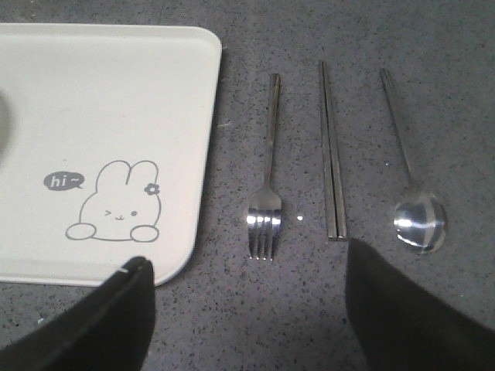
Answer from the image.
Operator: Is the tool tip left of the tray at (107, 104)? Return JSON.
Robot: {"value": false}
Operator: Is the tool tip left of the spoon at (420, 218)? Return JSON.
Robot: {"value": true}
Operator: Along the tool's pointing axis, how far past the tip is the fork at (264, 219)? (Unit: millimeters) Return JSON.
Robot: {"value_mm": 150}
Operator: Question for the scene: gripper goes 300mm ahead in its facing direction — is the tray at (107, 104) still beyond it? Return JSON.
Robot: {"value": false}
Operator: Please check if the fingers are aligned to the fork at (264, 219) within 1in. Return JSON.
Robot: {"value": false}
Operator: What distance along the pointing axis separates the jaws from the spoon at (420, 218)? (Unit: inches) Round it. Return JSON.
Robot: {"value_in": 6}
